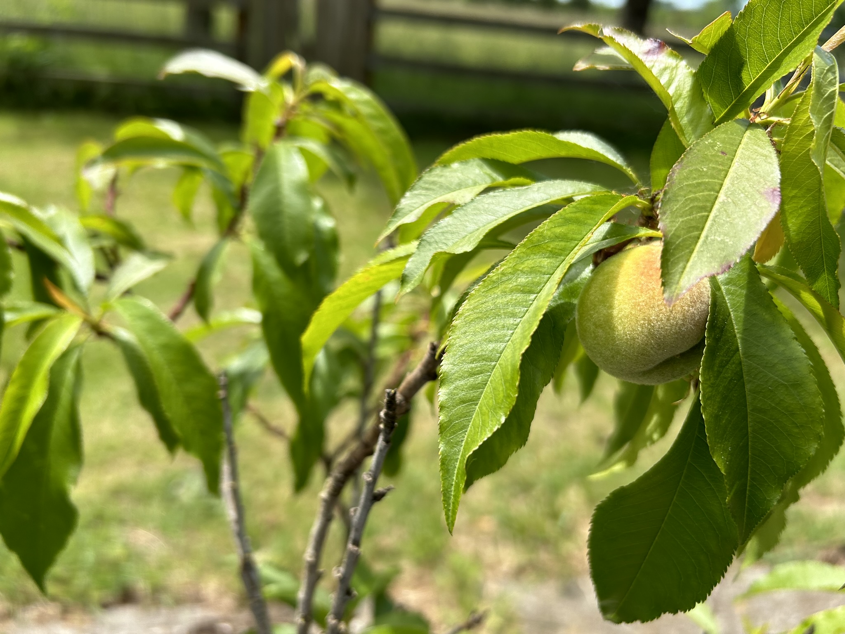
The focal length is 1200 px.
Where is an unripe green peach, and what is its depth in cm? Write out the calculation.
Position in the image: (641, 320)
Edges: (595, 270), (690, 373)
Span in pixels = √((690 - 595)² + (373 - 270)²) = 140 px
Real span ≈ 4.6 cm
Distance = focal length · real span / span in pixels = 1200 · 4.6 / 140 = 39.4 cm
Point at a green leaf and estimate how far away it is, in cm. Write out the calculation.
Position in the image: (505, 336)
Edges: (447, 523), (581, 199)
Span in pixels = √((581 - 447)² + (523 - 199)²) = 351 px
Real span ≈ 11.1 cm
Distance = focal length · real span / span in pixels = 1200 · 11.1 / 351 = 37.9 cm
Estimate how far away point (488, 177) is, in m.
0.455
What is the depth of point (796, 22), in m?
0.391
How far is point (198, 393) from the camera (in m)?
0.574
